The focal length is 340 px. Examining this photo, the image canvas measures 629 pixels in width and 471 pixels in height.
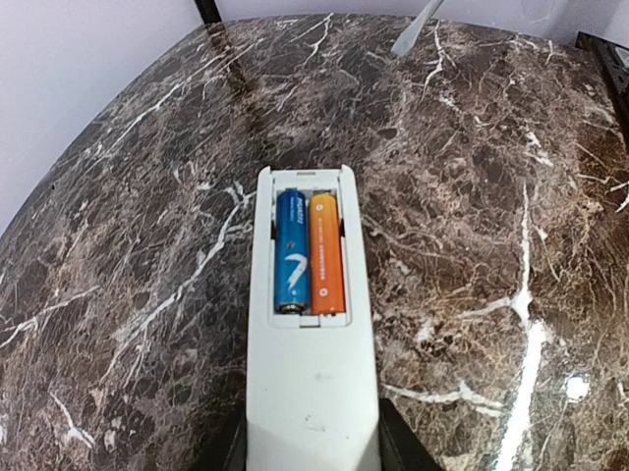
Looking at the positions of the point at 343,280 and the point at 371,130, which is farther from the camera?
the point at 371,130

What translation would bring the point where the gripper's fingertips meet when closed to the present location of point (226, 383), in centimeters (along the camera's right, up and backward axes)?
(-5.2, -3.7, -9.9)

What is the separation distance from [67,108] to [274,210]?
52.9 centimetres

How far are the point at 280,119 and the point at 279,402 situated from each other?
291 millimetres

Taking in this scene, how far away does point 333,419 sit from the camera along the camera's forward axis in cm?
7.7

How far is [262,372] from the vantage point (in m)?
0.085

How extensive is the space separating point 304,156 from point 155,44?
1.620 feet

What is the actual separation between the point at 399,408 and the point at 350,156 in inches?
7.70

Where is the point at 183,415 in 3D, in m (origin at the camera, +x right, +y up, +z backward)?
(-0.078, -0.114, -0.184)

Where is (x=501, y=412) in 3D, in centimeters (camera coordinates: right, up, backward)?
(10.8, -9.8, -14.8)

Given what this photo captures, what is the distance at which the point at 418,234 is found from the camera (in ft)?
0.728

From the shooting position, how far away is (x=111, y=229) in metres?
0.291

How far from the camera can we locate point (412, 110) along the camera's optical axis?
0.958 feet

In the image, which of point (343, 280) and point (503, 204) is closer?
point (343, 280)

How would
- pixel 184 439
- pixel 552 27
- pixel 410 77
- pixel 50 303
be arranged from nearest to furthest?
pixel 184 439 < pixel 50 303 < pixel 410 77 < pixel 552 27

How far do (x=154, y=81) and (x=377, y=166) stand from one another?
40.3 centimetres

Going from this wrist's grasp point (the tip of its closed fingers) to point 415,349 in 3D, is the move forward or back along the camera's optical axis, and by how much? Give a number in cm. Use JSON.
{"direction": "forward", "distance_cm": 8.9}

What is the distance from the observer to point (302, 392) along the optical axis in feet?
0.268

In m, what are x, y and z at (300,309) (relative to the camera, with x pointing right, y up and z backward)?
(-0.002, -0.021, -0.098)

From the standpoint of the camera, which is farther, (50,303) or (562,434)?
(50,303)

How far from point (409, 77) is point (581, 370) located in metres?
0.315

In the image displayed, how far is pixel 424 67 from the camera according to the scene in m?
0.331

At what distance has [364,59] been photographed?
36.2cm

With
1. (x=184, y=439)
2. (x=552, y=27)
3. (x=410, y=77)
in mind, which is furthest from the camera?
(x=552, y=27)

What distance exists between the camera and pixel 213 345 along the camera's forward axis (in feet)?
0.681

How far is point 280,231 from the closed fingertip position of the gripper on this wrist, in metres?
0.060

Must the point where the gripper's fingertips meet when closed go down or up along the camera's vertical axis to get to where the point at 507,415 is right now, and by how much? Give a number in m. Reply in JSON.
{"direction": "down", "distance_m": 0.046}
